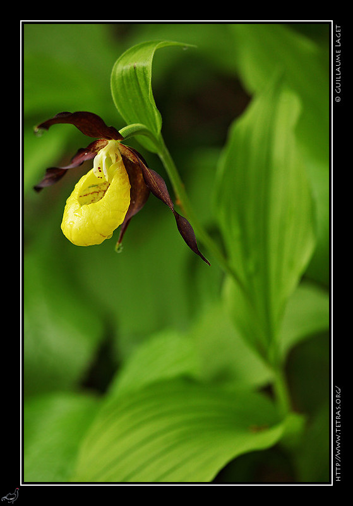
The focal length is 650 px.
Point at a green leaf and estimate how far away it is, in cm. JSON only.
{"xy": [265, 212], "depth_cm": 28.1}
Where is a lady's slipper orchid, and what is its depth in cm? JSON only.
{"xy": [107, 185], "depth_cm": 22.7}
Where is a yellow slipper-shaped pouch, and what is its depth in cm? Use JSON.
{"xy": [98, 200], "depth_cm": 22.4}
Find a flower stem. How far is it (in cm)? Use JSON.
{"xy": [191, 212], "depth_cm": 24.0}
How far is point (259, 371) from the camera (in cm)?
31.3
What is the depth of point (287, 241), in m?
0.279
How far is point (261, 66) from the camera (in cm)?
32.5
